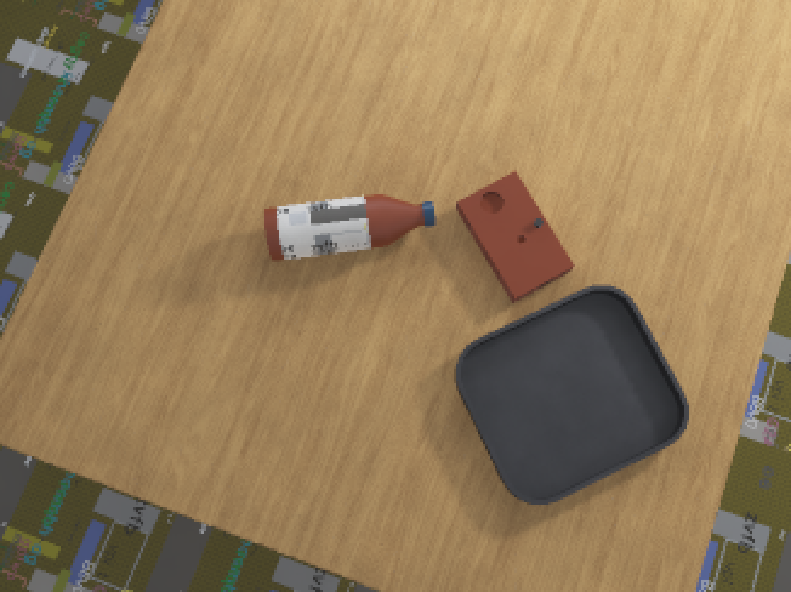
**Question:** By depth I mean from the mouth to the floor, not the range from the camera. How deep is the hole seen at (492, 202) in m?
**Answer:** 0.008 meters

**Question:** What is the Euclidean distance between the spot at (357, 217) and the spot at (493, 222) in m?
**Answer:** 0.164 meters

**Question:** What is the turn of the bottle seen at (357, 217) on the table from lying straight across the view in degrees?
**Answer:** 7°

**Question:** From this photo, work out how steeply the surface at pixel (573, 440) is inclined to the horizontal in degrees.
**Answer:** 0°

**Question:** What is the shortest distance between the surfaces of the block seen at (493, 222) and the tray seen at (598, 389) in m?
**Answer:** 0.023 meters

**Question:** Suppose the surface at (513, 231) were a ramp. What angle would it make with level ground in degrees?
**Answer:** 2°

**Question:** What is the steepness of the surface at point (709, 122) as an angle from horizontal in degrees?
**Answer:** 0°

